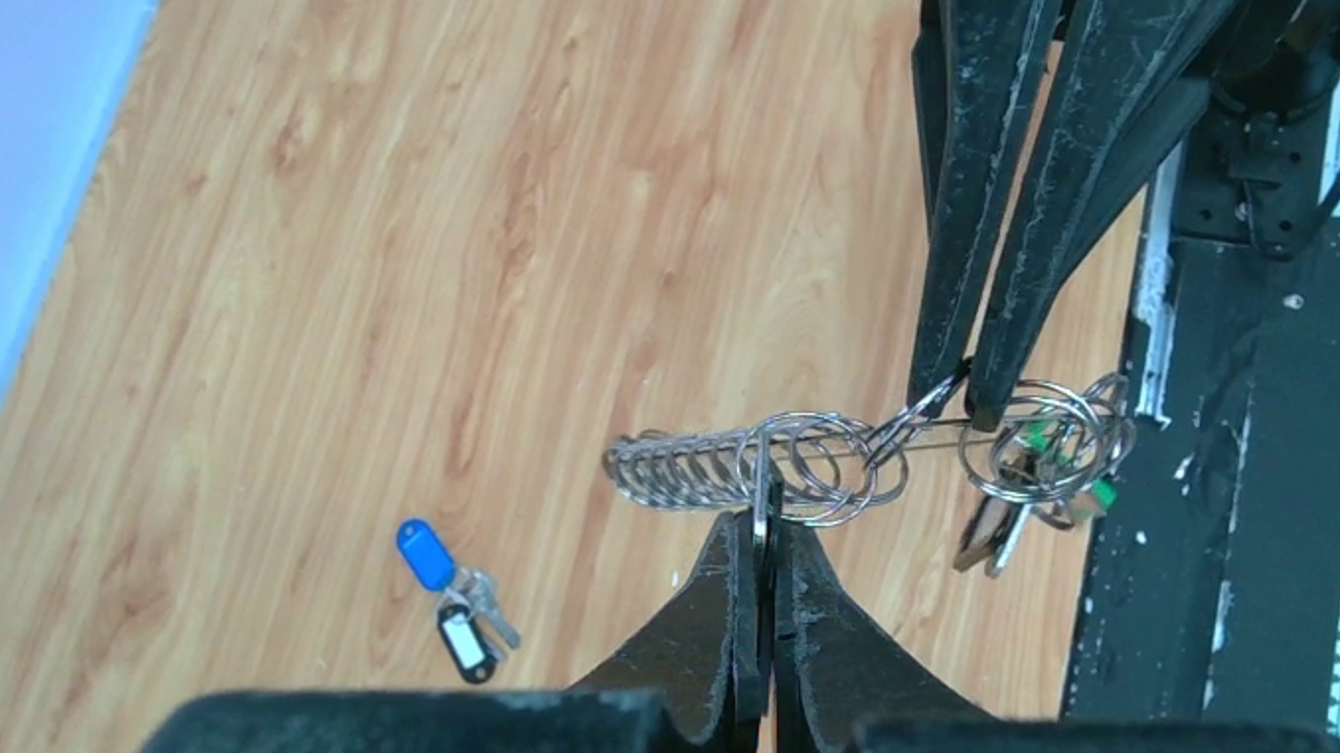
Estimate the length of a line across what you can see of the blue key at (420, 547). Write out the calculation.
Actual size ~ 4.6 cm
Opposite edges: (404, 524), (447, 586)
Apparent size = sqrt((447 - 404)**2 + (586 - 524)**2) = 75 px
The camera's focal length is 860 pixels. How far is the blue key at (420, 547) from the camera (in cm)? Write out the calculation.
Distance = focal length * actual size / apparent size = 860 * 4.6 / 75 = 52.7 cm
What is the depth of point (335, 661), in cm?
49.9
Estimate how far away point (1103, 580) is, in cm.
43.8
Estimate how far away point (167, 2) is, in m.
0.627
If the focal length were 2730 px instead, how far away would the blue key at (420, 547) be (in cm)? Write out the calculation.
Distance = focal length * actual size / apparent size = 2730 * 4.6 / 75 = 167.4 cm
